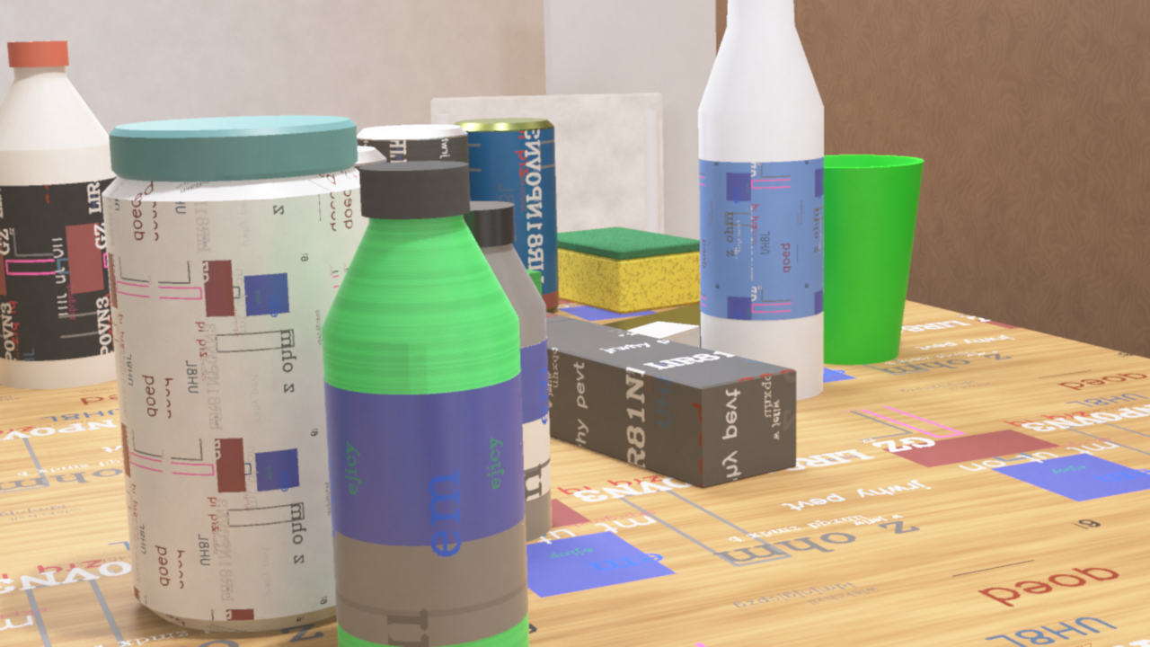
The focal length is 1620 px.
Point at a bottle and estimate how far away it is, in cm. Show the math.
Position in the image: (52, 228)
Opposite edges: (58, 40), (58, 387)
Size in pixels = 387 - 40 = 347 px
Actual size ≈ 18.0 cm
Depth = focal length × actual size / size in pixels = 1620 × 18.0 / 347 = 84.0 cm
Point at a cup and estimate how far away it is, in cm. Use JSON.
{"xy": [867, 254], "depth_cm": 83.6}
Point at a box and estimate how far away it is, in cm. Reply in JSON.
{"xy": [669, 403], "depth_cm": 64.4}
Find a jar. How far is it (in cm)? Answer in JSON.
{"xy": [228, 358], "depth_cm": 47.3}
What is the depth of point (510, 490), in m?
0.446
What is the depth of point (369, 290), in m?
0.431
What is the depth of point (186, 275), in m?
0.469
